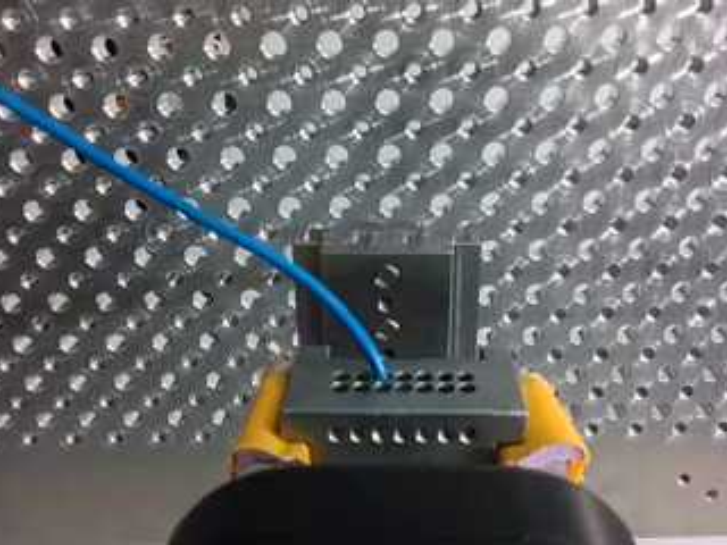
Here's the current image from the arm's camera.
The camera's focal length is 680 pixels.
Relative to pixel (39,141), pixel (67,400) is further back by 5 cm.
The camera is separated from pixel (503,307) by 29 cm.
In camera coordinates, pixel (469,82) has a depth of 25 cm.
